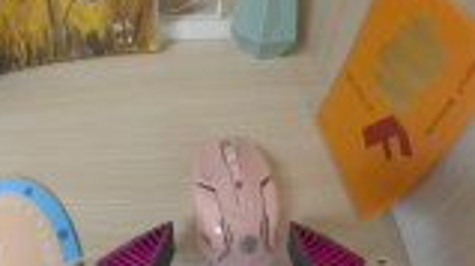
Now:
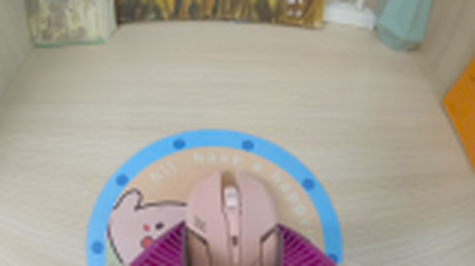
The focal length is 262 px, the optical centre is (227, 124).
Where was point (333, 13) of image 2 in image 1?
[183, 29]
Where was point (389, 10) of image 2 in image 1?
[239, 11]
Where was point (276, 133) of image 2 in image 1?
[55, 179]
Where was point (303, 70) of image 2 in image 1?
[112, 105]
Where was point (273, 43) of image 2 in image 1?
[98, 78]
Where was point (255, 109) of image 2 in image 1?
[48, 154]
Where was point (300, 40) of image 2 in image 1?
[129, 69]
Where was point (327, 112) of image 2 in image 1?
[114, 152]
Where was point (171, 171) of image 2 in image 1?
out of view
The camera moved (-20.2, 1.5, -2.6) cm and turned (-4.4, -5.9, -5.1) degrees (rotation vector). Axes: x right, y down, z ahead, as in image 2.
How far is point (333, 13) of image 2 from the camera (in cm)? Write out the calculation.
In image 1: (183, 29)
Lens distortion: too large to triangulate
Estimated depth ≈ 40.8 cm
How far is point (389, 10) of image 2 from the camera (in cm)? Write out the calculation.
In image 1: (239, 11)
Lens distortion: too large to triangulate
Estimated depth ≈ 33.6 cm
